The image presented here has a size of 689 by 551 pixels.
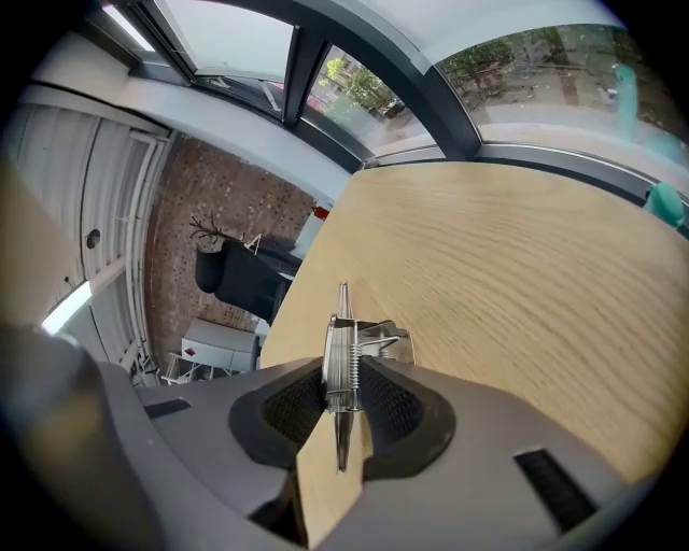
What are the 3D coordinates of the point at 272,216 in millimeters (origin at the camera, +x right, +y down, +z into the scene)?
(-1040, -865, 2130)

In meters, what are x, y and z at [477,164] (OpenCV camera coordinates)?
(0.115, -0.100, 0.103)

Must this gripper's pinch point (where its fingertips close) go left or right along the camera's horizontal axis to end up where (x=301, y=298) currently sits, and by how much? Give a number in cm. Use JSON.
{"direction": "left", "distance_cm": 8.3}

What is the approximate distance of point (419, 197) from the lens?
15.1 centimetres

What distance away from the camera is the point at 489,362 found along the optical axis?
0.218 ft

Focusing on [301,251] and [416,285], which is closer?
[416,285]

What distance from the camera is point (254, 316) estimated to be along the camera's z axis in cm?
274.1

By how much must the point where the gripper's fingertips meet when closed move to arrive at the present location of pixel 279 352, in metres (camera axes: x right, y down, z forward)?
(-0.148, 0.121, 0.238)

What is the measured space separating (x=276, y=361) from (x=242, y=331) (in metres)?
3.06

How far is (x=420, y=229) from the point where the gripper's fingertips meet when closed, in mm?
126

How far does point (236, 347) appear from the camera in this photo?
232.8 cm

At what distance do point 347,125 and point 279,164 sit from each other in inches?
22.87

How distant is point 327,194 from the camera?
121.2cm

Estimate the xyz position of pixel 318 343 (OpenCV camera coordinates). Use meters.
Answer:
(-0.039, 0.092, 0.215)

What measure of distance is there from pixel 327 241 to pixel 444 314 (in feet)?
0.82

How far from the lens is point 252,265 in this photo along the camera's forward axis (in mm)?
835

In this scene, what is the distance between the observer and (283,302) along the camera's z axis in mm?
435

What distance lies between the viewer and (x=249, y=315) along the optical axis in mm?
2684

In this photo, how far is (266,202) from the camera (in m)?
2.01

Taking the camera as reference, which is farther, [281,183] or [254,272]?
[281,183]

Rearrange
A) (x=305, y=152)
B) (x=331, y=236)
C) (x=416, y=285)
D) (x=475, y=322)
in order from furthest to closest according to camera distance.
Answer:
(x=305, y=152) → (x=331, y=236) → (x=416, y=285) → (x=475, y=322)

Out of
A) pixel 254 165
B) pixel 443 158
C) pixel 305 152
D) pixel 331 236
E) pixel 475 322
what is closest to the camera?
pixel 475 322

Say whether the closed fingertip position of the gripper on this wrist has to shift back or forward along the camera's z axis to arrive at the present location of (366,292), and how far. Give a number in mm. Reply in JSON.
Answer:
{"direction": "forward", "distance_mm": 65}

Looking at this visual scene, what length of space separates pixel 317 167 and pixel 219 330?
298.1 centimetres

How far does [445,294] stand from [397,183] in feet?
0.52

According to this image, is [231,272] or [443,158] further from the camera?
[231,272]

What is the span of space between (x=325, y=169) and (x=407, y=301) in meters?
1.32
